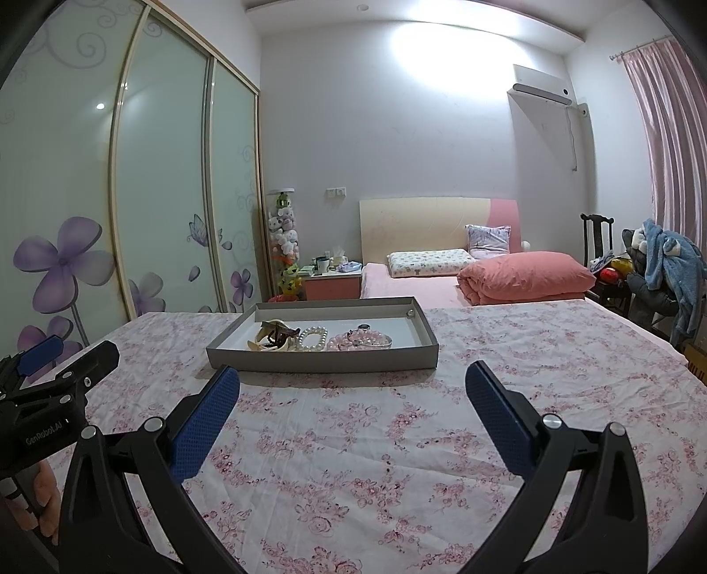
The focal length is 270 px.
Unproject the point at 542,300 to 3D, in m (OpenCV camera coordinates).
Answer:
(0.923, 0.067, 1.102)

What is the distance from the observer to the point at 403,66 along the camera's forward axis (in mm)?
1911

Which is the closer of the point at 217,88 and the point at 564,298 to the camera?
the point at 564,298

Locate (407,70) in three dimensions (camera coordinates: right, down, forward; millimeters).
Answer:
(507, -2026, 1922)

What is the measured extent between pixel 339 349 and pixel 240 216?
1871mm

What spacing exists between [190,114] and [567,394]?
195.9 cm

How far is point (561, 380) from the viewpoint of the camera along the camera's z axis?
0.254 metres

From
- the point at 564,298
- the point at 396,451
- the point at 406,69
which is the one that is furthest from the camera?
the point at 406,69

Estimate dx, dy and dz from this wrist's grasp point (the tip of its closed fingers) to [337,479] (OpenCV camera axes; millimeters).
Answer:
(-14, 121, 53)

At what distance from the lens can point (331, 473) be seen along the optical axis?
0.623 feet

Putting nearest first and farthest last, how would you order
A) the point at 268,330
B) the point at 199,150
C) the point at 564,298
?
1. the point at 268,330
2. the point at 564,298
3. the point at 199,150

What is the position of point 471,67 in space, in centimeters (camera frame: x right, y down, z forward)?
(116.4, -215.6, 183.8)

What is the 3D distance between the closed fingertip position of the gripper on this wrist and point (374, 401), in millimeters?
180

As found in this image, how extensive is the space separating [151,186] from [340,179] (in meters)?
1.599

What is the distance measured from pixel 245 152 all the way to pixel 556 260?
7.688 ft

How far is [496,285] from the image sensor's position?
112.4cm

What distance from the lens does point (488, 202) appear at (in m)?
2.129

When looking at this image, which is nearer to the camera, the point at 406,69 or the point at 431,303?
the point at 431,303

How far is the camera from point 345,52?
1.906m

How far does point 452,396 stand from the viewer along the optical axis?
27.5cm

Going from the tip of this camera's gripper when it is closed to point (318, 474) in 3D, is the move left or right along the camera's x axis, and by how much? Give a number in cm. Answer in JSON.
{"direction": "left", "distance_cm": 3.0}

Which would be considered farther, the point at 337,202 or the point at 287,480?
the point at 337,202

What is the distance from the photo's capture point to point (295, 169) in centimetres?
224.7

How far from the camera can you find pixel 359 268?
219.0 centimetres

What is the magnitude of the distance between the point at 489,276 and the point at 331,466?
118.3cm

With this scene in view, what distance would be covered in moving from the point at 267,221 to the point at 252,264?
16.59 inches

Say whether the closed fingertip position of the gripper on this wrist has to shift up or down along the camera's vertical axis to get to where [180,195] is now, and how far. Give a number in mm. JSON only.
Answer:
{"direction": "up", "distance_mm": 541}
